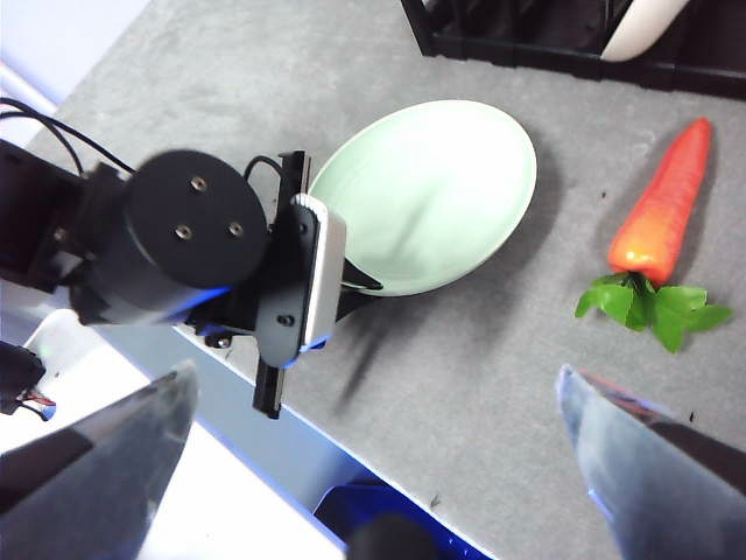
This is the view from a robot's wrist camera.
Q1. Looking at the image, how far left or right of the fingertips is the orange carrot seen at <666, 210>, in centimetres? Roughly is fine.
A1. 18 cm right

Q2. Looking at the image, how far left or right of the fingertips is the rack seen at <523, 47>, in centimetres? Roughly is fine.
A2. 12 cm right

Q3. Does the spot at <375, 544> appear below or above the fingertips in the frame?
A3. below

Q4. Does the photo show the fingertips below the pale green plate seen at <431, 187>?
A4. yes

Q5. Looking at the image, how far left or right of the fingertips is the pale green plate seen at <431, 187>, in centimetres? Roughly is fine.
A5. 4 cm right

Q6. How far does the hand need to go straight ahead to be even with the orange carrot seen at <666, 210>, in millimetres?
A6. 208 mm

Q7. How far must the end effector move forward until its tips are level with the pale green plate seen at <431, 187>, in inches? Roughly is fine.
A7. 13 in

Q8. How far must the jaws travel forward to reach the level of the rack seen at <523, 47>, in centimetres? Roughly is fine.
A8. 38 cm

